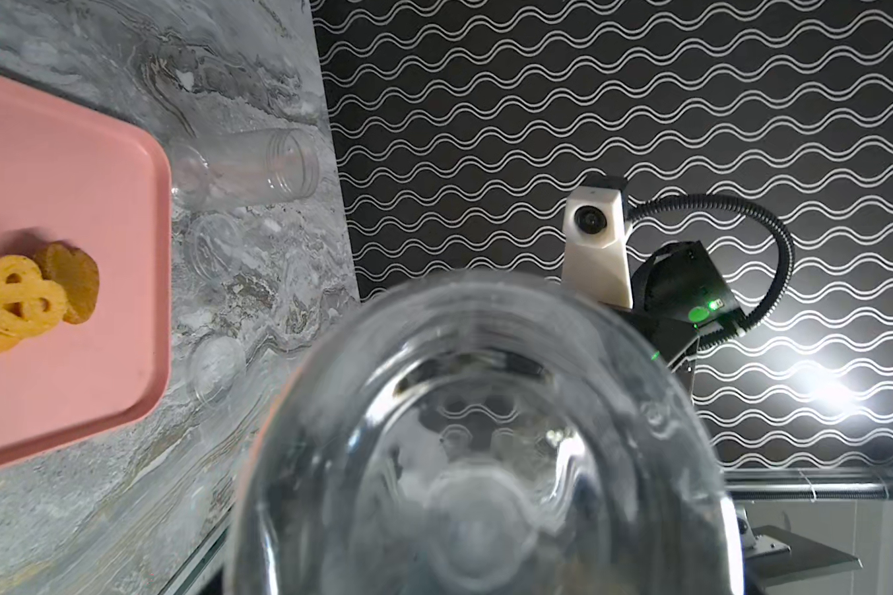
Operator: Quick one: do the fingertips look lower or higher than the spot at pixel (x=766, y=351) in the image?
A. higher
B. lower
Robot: B. lower
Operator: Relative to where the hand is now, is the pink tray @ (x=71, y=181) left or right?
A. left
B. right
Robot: A. left
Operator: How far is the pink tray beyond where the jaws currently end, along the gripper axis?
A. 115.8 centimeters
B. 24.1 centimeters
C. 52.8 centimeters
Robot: B. 24.1 centimeters
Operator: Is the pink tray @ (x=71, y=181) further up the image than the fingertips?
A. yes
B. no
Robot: A. yes
